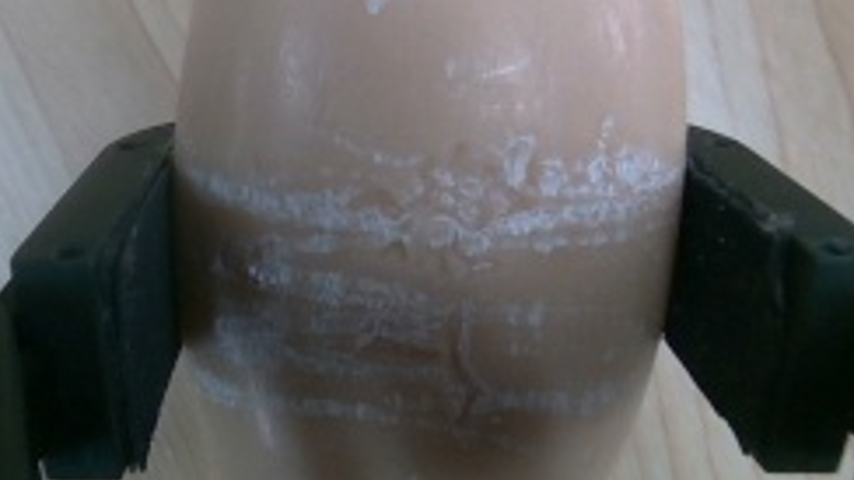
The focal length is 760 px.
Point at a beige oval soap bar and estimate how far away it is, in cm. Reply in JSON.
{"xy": [428, 152], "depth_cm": 7.2}
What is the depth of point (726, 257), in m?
0.080
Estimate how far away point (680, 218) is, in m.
0.089
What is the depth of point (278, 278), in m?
0.078
